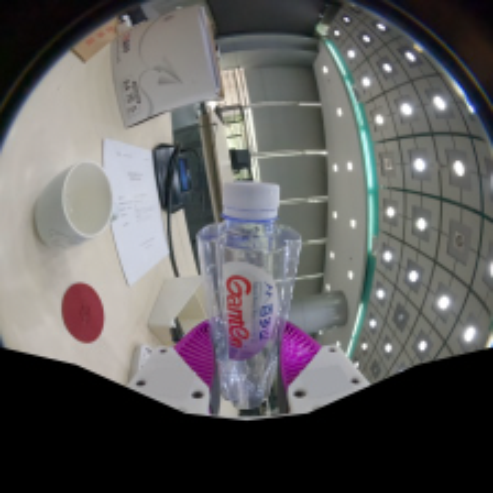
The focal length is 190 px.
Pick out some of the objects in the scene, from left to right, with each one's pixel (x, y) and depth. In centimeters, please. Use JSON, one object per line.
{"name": "white paper sheet", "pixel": [137, 229], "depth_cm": 37.0}
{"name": "black electronic device", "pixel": [166, 157], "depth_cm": 47.8}
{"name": "beige open box", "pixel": [183, 298], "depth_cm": 40.8}
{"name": "black electronic device", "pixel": [240, 159], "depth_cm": 429.8}

